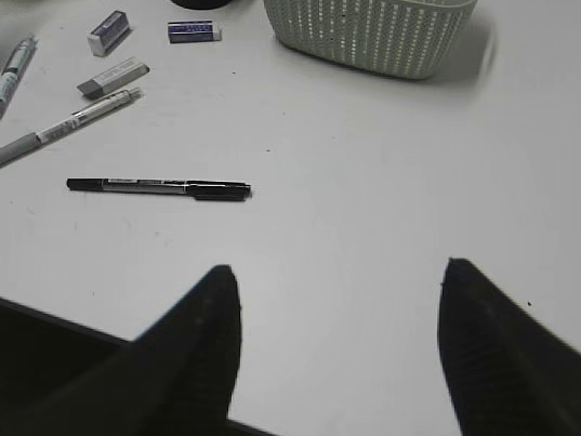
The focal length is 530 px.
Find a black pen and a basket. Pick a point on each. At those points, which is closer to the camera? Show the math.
Black pen: at (159, 185), depth: about 40.7 cm
Basket: at (369, 9), depth: about 45.1 cm
Compare the depths: 40.7 < 45.1
Closer: black pen
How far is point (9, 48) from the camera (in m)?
0.50
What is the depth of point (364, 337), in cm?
35.1
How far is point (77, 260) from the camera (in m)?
0.37
